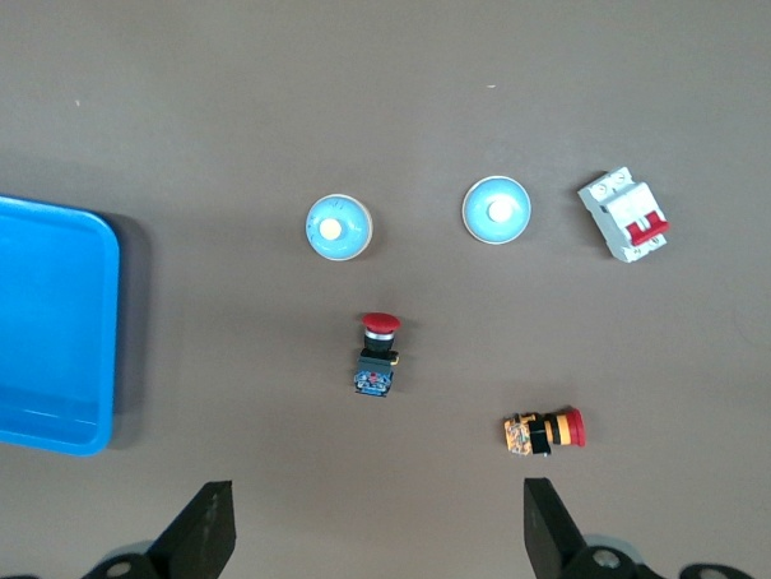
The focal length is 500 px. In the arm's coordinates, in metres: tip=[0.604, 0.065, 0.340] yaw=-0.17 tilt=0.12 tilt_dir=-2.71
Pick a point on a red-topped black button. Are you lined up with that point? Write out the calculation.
Red-topped black button: at (377, 322)
Where the gripper would land: (428, 305)
Error right in the image ≈ -0.048 m
Error up in the image ≈ -0.011 m
Image right, in the arm's axes = (cos(yaw), sin(yaw)) = (cos(-0.17), sin(-0.17)) = (0.986, -0.169)
Image up, in the arm's axes = (-sin(yaw), cos(yaw)) = (0.169, 0.986)
Move = error right · image right + error up · image up = -0.048 · (0.986, -0.169) + (-0.011) · (0.169, 0.986) = (-0.049, -0.003) m
Goal = tip + move = (0.604, 0.065) + (-0.049, -0.003) = (0.555, 0.062) m
Distance to move = √((-0.049)² + (-0.003)²) = 0.049 m
Lined up (within 0.02 m)? 0.049 ≥ 0.02, so no
